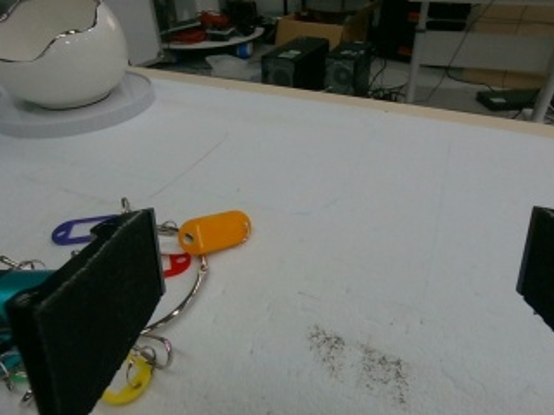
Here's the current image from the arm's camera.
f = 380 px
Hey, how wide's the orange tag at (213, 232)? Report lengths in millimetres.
21 mm.
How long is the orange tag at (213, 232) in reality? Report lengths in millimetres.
45 mm.
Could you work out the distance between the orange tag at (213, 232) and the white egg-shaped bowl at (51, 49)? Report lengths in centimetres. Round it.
25 cm.
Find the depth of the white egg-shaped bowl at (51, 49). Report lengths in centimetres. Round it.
33 cm.
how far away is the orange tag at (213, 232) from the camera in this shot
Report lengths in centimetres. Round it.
23 cm.
